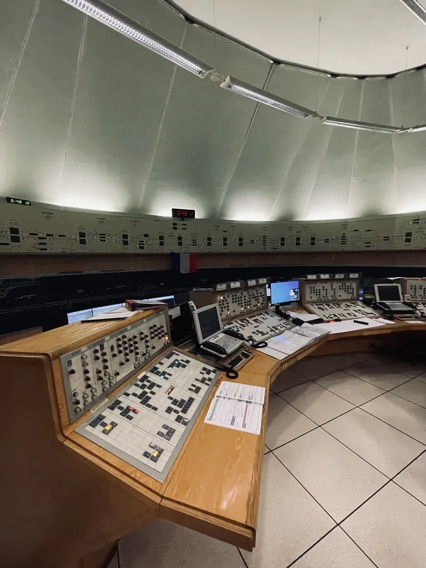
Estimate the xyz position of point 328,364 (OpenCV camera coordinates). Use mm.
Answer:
(1670, 1166, 3285)

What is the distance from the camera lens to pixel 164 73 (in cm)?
277

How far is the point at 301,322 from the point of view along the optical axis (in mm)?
2537

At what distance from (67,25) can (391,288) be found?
482 cm

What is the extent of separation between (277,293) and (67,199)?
306 cm

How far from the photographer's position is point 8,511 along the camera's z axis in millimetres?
904

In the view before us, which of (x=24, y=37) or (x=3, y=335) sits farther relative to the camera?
(x=3, y=335)

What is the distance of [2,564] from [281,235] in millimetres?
4646

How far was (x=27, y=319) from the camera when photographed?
2955 millimetres

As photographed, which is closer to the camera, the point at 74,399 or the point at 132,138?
the point at 74,399

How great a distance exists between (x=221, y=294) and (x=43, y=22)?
3.02 meters

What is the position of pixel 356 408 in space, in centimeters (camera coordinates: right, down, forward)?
(149, 129, 237)

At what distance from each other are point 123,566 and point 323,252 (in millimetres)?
4947

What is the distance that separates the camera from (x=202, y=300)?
2.17 meters

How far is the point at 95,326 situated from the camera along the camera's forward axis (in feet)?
3.89

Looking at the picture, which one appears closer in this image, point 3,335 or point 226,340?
point 226,340

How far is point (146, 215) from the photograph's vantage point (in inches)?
139

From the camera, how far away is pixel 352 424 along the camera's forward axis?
2143mm

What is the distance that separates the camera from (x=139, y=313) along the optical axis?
1.40 m

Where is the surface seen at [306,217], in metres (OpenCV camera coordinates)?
(1.90, -1.36, 4.64)

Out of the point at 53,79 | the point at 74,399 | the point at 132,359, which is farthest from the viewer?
the point at 53,79

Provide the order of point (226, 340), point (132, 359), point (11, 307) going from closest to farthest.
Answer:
point (132, 359), point (226, 340), point (11, 307)

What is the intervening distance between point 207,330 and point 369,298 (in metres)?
2.74
